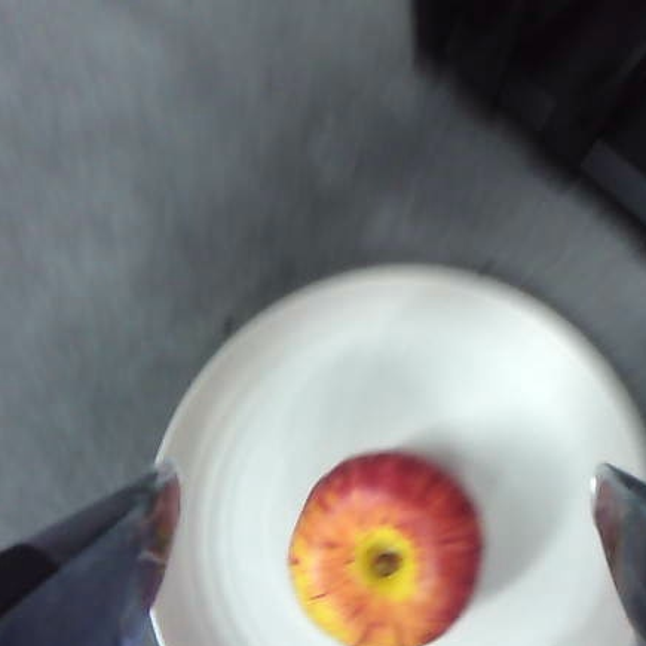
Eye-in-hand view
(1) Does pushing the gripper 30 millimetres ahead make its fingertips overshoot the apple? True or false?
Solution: False
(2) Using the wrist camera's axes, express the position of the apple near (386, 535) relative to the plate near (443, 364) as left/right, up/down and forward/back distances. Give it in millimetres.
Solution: left 24 / down 54 / back 76
